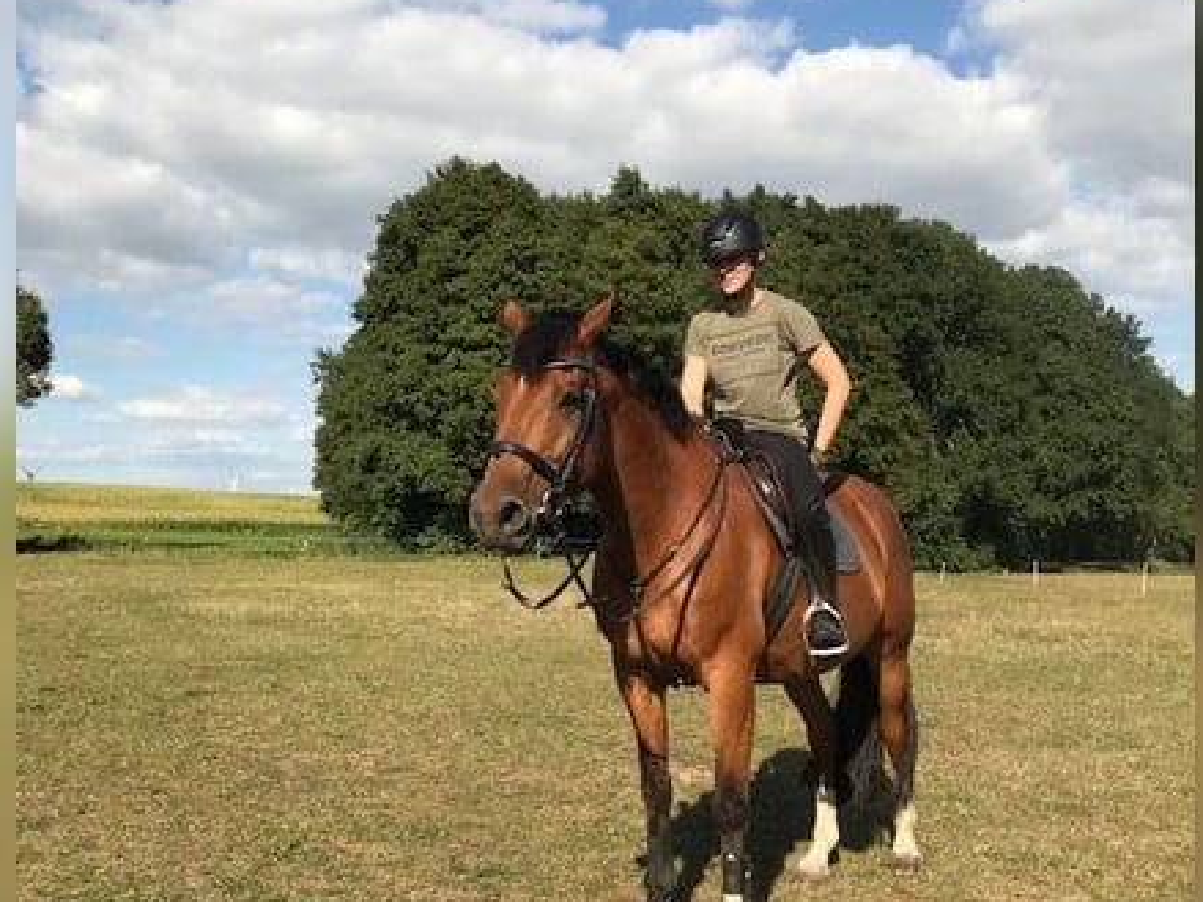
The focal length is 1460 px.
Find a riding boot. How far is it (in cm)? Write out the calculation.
Position in the image: (820, 590)
Edges: (817, 508), (828, 659)
Apparent span = sqrt((828 - 817)^2 + (659 - 508)^2) = 151 px
True span: about 46.9 cm
Distance from the camera = focal length * true span / apparent span = 1460 * 46.9 / 151 = 453.5 cm
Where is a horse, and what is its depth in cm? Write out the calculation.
Position in the image: (700, 596)
Edges: (513, 300), (902, 870)
Apparent span = sqrt((902 - 513)^2 + (870 - 300)^2) = 690 px
True span: about 199.9 cm
Distance from the camera = focal length * true span / apparent span = 1460 * 199.9 / 690 = 423.0 cm
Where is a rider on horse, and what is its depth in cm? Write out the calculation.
Position in the image: (768, 396)
Edges: (719, 215), (839, 653)
Apparent span = sqrt((839 - 719)^2 + (653 - 215)^2) = 454 px
True span: about 141.8 cm
Distance from the camera = focal length * true span / apparent span = 1460 * 141.8 / 454 = 456.0 cm
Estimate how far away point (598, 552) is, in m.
4.28
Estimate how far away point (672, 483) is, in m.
4.21
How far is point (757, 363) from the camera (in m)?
4.55
